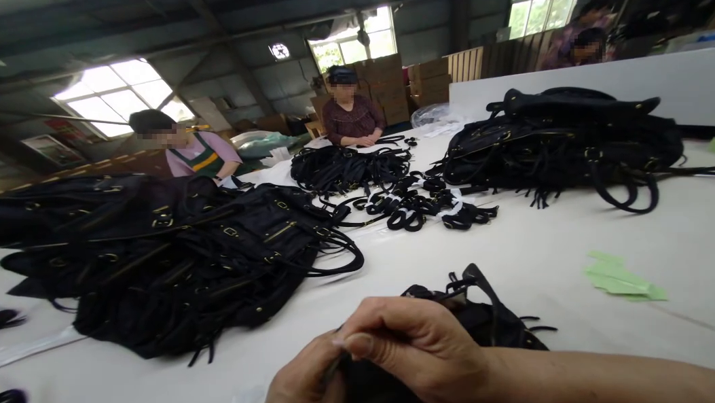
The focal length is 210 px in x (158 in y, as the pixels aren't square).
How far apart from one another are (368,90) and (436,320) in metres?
4.753

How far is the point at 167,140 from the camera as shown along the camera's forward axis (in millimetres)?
1422

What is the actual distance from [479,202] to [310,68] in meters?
6.996

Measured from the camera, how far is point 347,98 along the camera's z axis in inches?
60.89

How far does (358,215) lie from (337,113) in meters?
1.228

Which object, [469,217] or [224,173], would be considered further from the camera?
[224,173]

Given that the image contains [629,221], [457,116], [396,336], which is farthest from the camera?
[457,116]

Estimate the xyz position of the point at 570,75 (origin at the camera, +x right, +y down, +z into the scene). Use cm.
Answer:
(86.1, -67.0, 88.2)

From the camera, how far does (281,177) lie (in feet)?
3.831

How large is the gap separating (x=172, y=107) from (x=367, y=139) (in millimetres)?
7705

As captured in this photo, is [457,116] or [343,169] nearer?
[343,169]

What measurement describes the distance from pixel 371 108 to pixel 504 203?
1.442 metres

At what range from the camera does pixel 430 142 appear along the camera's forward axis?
130.1cm

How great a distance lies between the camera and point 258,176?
1.481 m

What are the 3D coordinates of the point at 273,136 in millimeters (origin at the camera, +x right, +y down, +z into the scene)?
(-1945, -1981, 5311)

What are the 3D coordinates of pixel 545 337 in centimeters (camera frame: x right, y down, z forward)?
(29.1, 27.7, 29.0)

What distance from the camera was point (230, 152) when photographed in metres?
1.526

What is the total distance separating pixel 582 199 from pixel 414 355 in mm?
726

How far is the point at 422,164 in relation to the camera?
1.029 m

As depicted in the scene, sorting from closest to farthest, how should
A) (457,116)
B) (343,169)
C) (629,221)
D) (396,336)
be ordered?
(396,336)
(629,221)
(343,169)
(457,116)

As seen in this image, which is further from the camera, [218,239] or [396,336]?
[218,239]

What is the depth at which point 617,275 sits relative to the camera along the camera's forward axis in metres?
0.348

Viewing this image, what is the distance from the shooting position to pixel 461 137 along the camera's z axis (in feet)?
2.627
